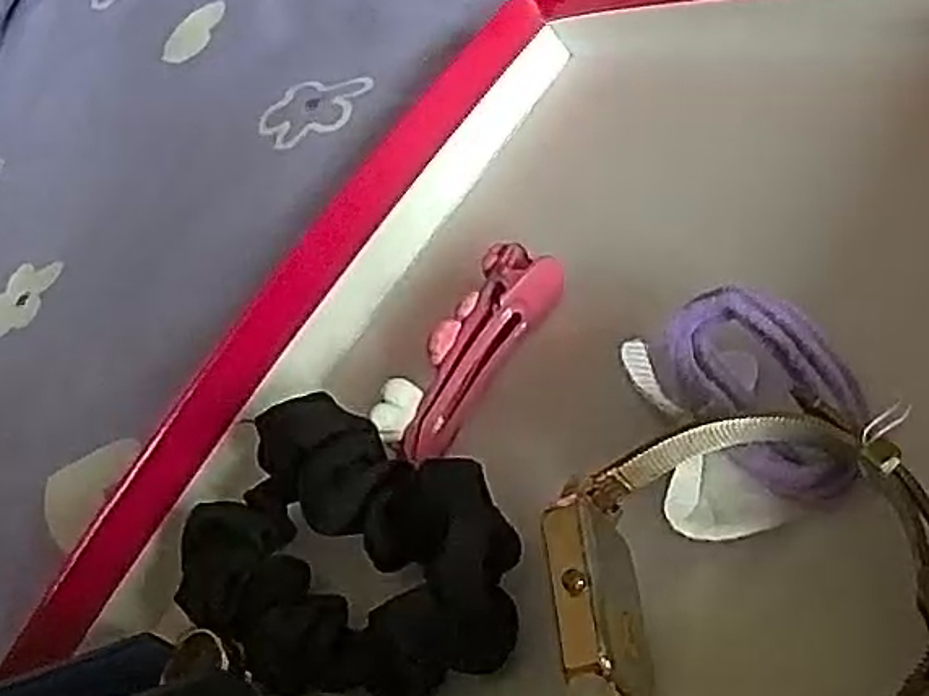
Q1. Knock the purple scrunchie at x=707, y=372 into the black scrunchie at x=327, y=468: which way does the black scrunchie at x=327, y=468 go on camera, right or left?
a. right
b. left
A1. b. left

Q2. After swapping the positions of the black scrunchie at x=327, y=468 and the purple scrunchie at x=707, y=372 in an editor, which side of the black scrunchie at x=327, y=468 is the purple scrunchie at x=707, y=372 on, left or right?
a. left
b. right
A2. a. left

